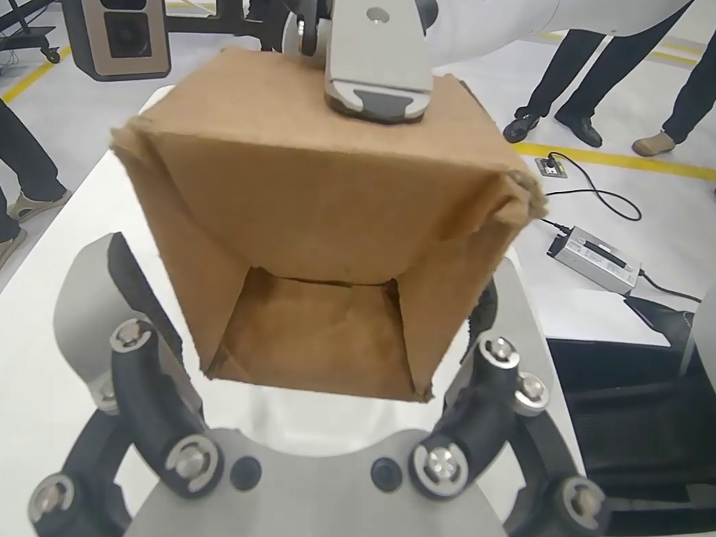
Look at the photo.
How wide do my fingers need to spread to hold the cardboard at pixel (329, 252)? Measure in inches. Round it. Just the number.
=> 3
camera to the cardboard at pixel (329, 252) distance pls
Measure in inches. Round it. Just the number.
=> 3
